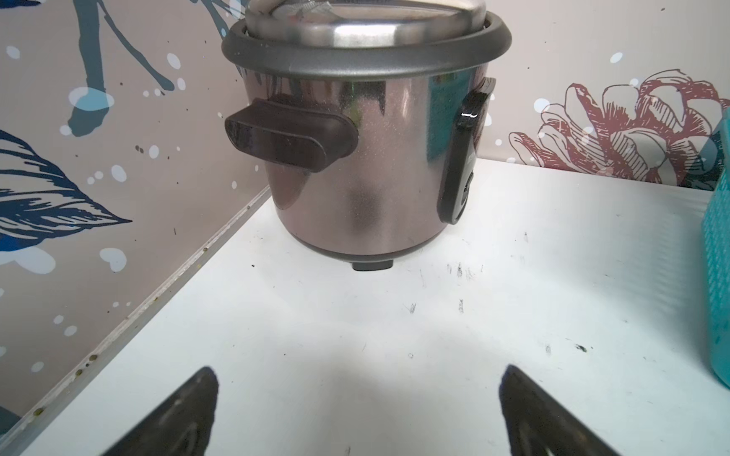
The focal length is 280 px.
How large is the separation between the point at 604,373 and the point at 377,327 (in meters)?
0.156

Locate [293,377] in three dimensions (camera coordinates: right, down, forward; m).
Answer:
(-0.050, 0.097, 0.199)

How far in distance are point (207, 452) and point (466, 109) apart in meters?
0.254

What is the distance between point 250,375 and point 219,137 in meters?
0.274

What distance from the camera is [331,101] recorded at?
15.4 centimetres

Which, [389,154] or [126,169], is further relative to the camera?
[126,169]

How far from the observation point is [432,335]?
220 mm

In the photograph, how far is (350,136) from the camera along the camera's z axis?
6.50 inches

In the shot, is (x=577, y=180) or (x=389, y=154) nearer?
(x=389, y=154)

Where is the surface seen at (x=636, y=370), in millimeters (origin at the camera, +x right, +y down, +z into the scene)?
(183, 90, 200)

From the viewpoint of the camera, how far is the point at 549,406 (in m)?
0.077

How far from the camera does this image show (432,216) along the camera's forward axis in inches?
8.95

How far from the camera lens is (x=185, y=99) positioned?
297 mm

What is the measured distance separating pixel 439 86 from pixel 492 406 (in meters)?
0.188

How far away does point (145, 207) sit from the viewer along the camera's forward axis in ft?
0.919

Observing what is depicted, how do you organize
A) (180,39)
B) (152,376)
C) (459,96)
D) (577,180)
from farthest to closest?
1. (577,180)
2. (180,39)
3. (152,376)
4. (459,96)

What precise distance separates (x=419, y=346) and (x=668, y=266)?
245 millimetres

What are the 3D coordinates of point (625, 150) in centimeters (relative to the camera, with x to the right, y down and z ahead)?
(35.3, -9.9, 39.1)

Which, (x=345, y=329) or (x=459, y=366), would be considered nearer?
(x=459, y=366)

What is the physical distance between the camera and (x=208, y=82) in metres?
0.318

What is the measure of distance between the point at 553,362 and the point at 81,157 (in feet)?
1.290

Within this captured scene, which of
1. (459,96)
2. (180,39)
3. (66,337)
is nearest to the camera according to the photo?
(459,96)

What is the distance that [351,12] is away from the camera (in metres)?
0.151
